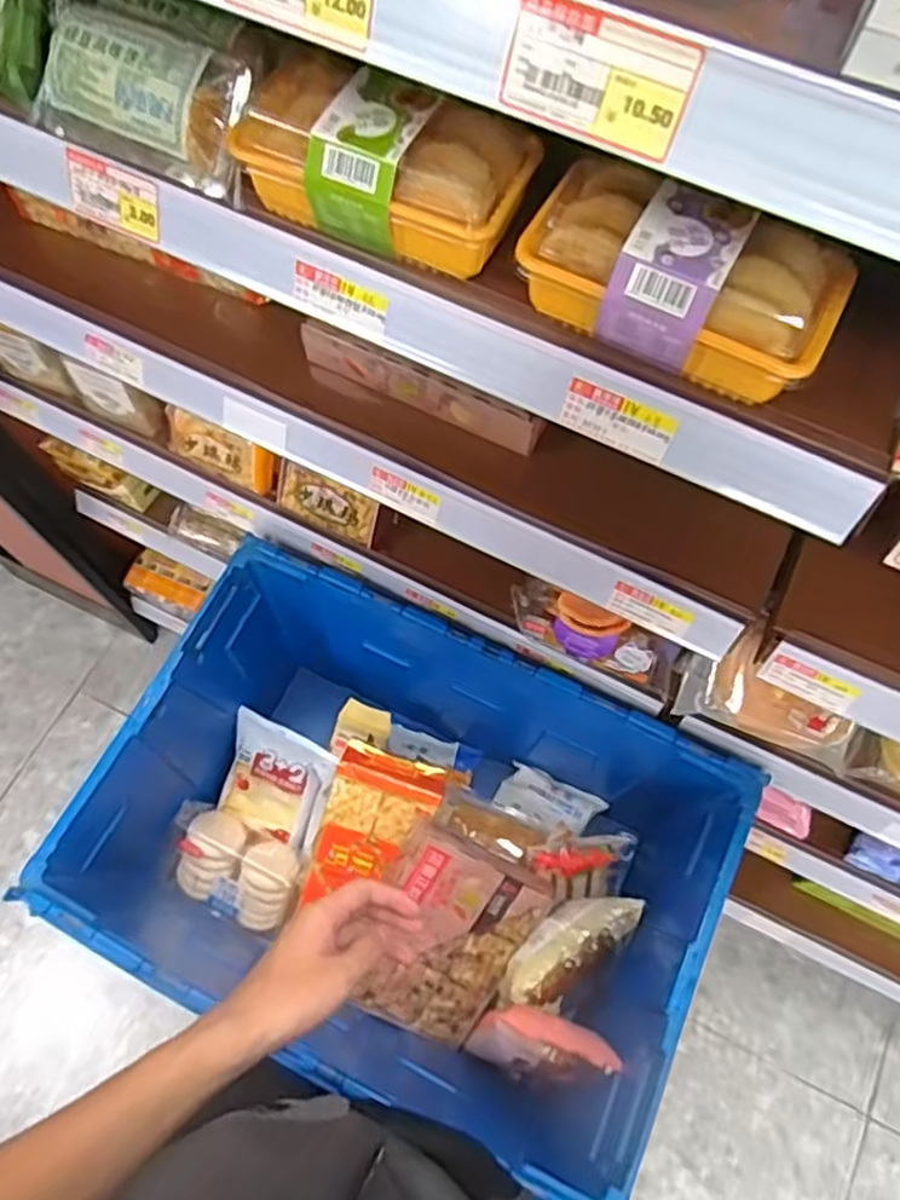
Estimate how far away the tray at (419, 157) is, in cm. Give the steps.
Edge pixels: (244, 112), (514, 216)
Physical size ≈ 15.9 cm
Apparent size = √((514 − 244)² + (216 − 112)²) = 289 px
Focal length ≈ 780 px
Distance = focal length × physical size / apparent size = 780 × 15.9 / 289 = 42.9 cm
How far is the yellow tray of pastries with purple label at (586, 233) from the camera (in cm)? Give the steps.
Edge pixels: (536, 211), (831, 342)
Physical size ≈ 16.4 cm
Apparent size = √((831 − 536)² + (342 − 211)²) = 323 px
Distance = focal length × physical size / apparent size = 780 × 16.4 / 323 = 39.6 cm
